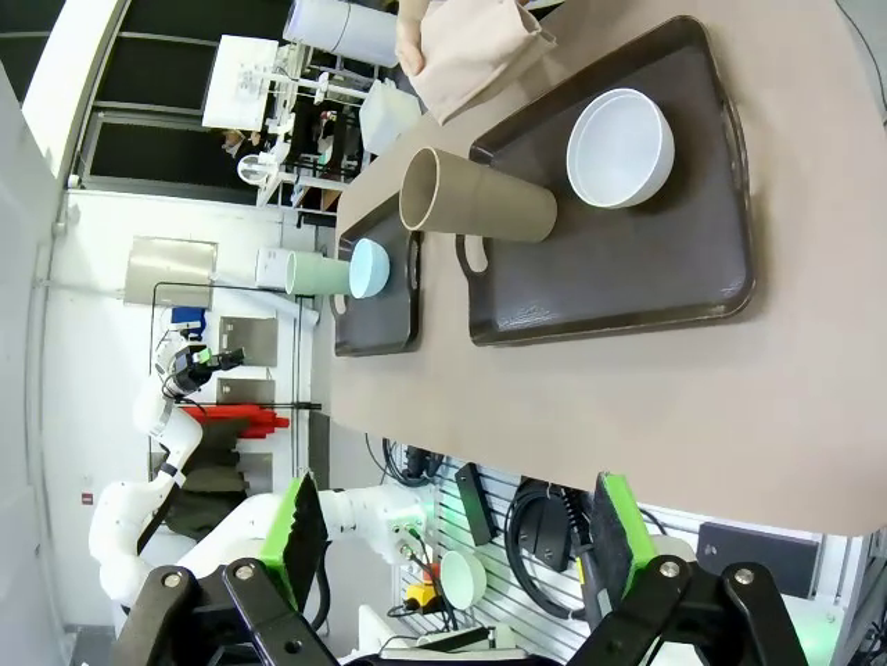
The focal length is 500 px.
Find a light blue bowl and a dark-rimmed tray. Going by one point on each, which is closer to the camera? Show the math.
Light blue bowl: at (370, 264), depth: about 88.9 cm
Dark-rimmed tray: at (663, 262), depth: about 42.6 cm
Comparison: 42.6 < 88.9
Closer to the camera: dark-rimmed tray
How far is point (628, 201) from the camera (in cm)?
40.6
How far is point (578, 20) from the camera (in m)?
0.517
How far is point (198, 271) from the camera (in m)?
4.024
